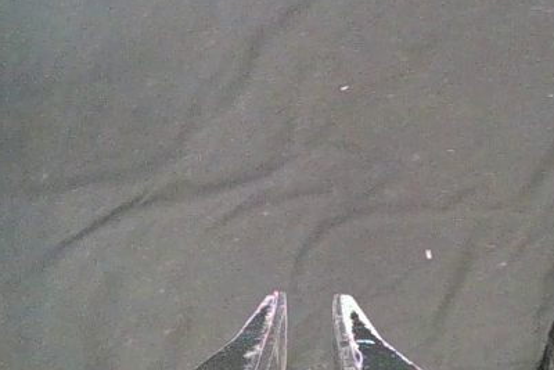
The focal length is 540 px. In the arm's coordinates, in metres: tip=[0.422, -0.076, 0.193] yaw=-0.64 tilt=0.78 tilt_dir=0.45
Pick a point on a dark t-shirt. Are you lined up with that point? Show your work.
Dark t-shirt: at (281, 114)
Spot straight below the gripper: (181, 217)
Gap right in the image: about 0.063 m
Gap up in the image: about 0.057 m
Image right, in the arm's axes = (cos(yaw), sin(yaw)) = (cos(-0.64), sin(-0.64)) = (0.802, -0.597)
Image up, in the arm's axes = (-sin(yaw), cos(yaw)) = (0.597, 0.802)
Move = gap right * image right + gap up * image up = 0.063 * (0.802, -0.597) + 0.057 * (0.597, 0.802) = (0.085, 0.008) m
Goal = tip + move = (0.422, -0.076) + (0.085, 0.008) = (0.507, -0.068) m
Distance to move = sqrt(0.085^2 + 0.008^2) = 0.085 m
Lined up (within 0.02 m)? 0.085 >= 0.02, so no
